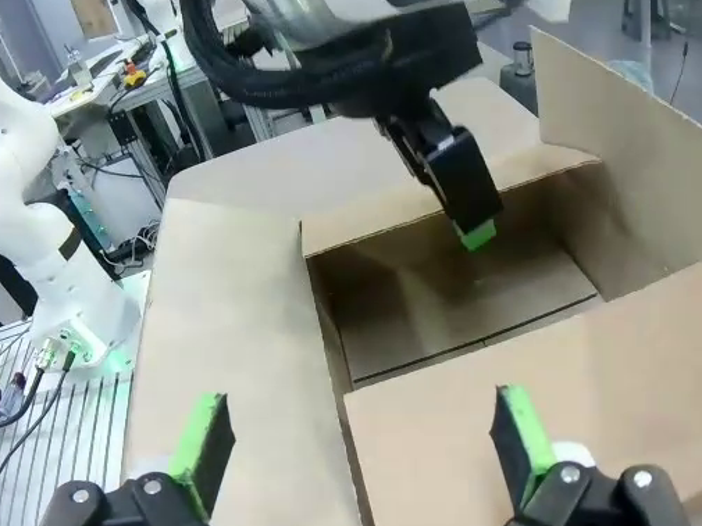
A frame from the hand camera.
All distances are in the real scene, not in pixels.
The direct distance between pixel 527,145 and pixel 330,147 works out to 313 millimeters.
Relative to the camera, pixel 330,147 sits at a depth of 785 millimeters.
Pixel 403,272 is at a depth of 567 millimeters.
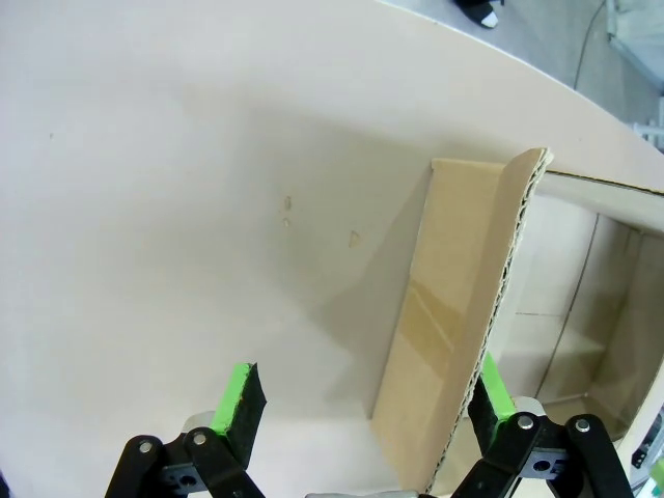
The direct distance between pixel 159,429 and pixel 649,301 works out to 574 millimeters.
Relative to the camera, pixel 159,429 sits at a depth of 297 millimeters.
Pixel 649,301 is at a depth of 359 millimeters.
